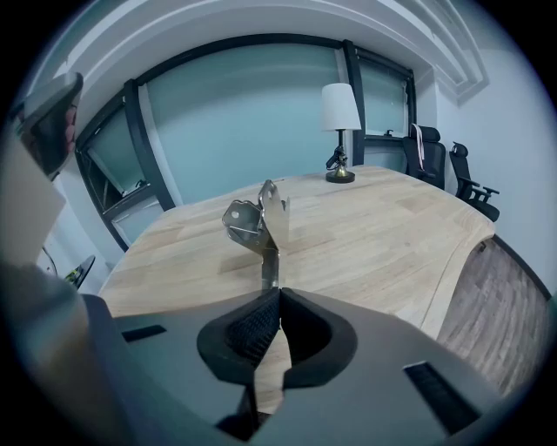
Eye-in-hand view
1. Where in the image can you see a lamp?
(340, 108)
